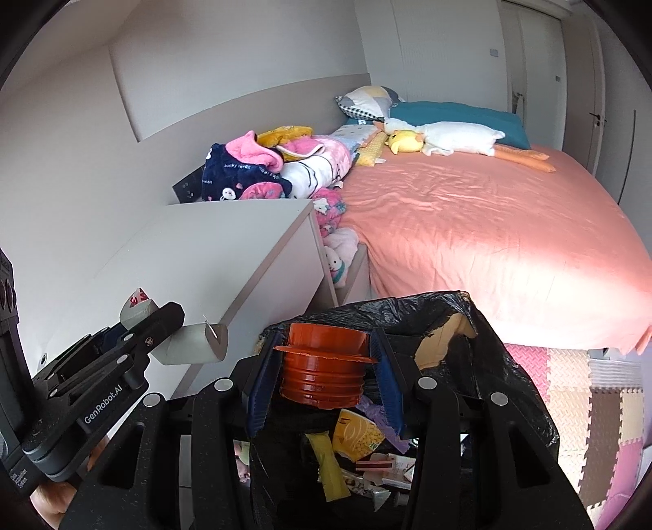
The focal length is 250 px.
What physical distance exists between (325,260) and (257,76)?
91.9 centimetres

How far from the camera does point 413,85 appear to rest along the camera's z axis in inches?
77.90

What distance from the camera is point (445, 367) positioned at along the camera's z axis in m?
0.442

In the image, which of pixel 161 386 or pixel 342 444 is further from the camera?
pixel 342 444

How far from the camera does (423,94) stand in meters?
2.010

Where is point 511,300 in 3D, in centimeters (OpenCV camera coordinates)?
(62.6, 8.8, 67.5)

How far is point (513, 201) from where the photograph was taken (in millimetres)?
777

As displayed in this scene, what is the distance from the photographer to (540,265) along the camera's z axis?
1.896 feet

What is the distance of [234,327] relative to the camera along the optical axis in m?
0.292

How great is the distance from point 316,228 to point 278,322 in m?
0.185

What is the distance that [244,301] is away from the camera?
30.4 centimetres

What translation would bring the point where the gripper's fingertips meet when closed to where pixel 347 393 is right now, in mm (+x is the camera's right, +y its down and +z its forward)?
(7, 10, -39)

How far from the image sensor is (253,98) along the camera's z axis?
2.671 ft

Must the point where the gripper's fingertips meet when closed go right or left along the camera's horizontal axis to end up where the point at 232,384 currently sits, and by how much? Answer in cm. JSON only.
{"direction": "left", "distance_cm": 3.2}

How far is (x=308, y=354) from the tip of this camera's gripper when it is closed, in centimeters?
4.2

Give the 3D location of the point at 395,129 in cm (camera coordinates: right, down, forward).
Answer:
(42.0, -89.3, 131.6)

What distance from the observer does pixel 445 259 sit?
0.717 m

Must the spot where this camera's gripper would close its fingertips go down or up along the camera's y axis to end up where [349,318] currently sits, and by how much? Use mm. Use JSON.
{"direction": "down", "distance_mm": 26}

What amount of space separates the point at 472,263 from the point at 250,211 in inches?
25.47

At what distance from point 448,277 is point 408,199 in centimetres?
33.6

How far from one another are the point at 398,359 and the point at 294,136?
3.133 ft

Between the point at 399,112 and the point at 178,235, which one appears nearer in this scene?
the point at 178,235

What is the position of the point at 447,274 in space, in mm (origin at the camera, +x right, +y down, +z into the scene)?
(387, 2, 741)

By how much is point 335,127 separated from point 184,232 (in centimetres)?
149.1

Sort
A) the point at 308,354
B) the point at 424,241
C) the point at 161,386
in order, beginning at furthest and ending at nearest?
the point at 424,241 → the point at 161,386 → the point at 308,354

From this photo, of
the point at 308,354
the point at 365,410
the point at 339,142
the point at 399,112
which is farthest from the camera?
the point at 399,112

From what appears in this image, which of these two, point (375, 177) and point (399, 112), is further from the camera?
point (399, 112)
